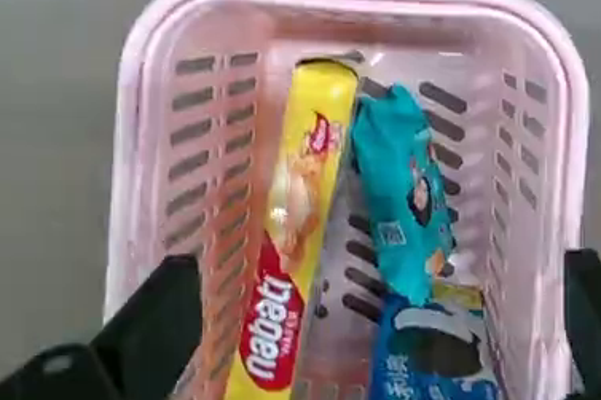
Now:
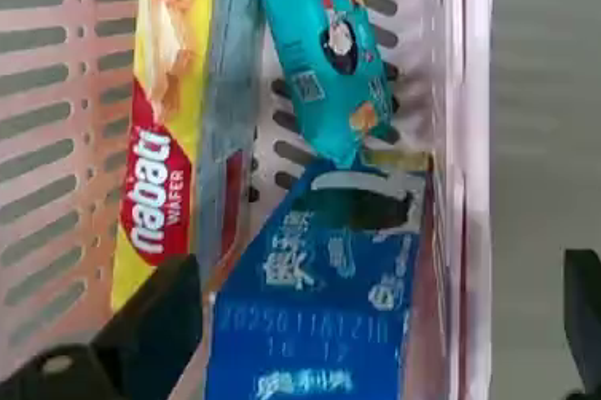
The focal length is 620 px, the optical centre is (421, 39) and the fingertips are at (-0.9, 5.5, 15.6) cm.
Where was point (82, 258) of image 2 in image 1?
[195, 377]
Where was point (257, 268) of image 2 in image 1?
out of view
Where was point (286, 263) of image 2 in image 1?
out of view
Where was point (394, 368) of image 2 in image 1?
out of view
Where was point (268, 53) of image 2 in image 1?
[350, 193]
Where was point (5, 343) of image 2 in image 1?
out of view
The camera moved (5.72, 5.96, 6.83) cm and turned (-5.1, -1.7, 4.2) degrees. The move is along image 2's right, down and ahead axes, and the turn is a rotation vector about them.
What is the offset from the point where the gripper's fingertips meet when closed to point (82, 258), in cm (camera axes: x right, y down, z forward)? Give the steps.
In image 1: (195, 377)
Lens distortion: small
Corrected for the turn = (195, 377) rotated by (5.1, 1.7, -4.2) degrees = (247, 320)
Parallax in x = 247 - 82 = 165 px
Pixels from centre = 247 - 421 = -174 px
Depth = (focal length * move right - pixels from centre * move ahead) / parallax = (620 * 5.72 - (-174) * 6.83) / 165 = (3546.4 - (-1188.42)) / 165 = 4734.82 / 165 = 28.7 cm
Right of the camera: about -15.9 cm
Down from the camera: about 10.3 cm
Offset = (right, down, depth) - fingertips = (-15.9, 10.3, 28.7) - (-0.9, 5.5, 15.6) = (-15.0, 4.8, 13.1) cm
Would the fingertips close on that exact spot? no
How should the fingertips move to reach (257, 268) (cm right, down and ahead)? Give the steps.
In image 1: out of view, so can't triangulate
Depth: about 20.1 cm
Right of the camera = (x - centre x) * depth / focal length = (257 - 421) * 20.1 / 620 = -5.3 cm
Down from the camera = (y - centre y) * depth / focal length = (268 - 39) * 20.1 / 620 = 7.4 cm
Offset = (right, down, depth) - fingertips = (-5.3, 7.4, 20.1) - (-0.9, 5.5, 15.6) = (-4.4, 1.9, 4.5) cm
Would the fingertips close on that exact spot? no
